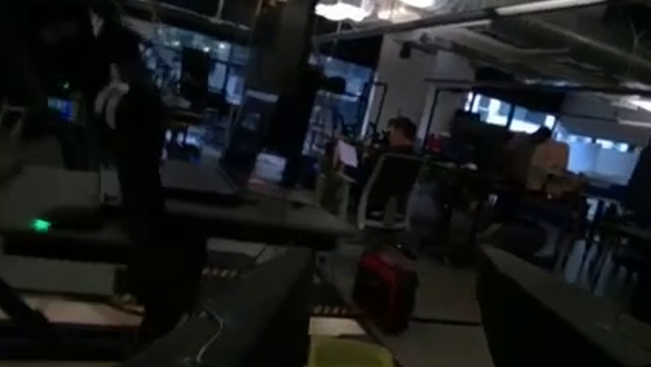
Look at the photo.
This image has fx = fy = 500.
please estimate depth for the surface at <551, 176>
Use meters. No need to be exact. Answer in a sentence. From the viewpoint of this photo, the surface at <551, 176> is 4.86 m away.
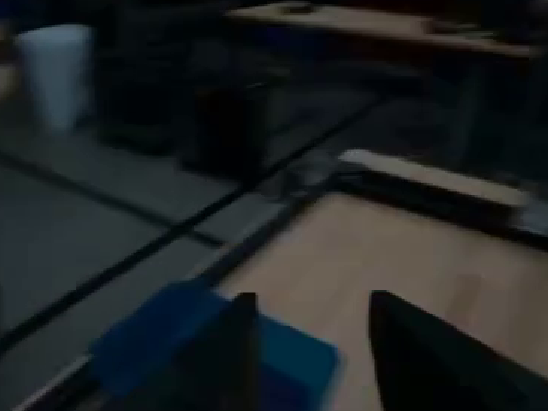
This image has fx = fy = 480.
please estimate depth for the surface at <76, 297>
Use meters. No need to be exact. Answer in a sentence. From the viewpoint of this photo, the surface at <76, 297> is 1.82 m away.
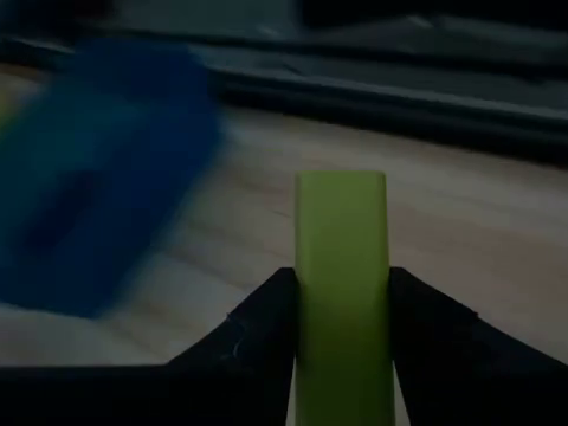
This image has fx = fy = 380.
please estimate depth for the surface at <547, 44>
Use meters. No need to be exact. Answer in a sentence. From the viewpoint of this photo, the surface at <547, 44> is 1.31 m away.
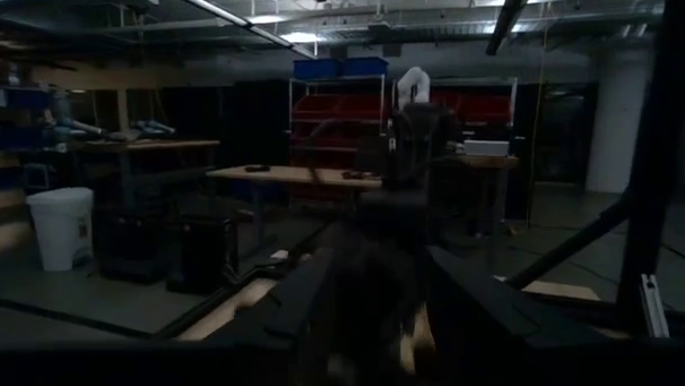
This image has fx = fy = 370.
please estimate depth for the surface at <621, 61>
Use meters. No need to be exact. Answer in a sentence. From the viewpoint of this photo, the surface at <621, 61> is 4.30 m away.
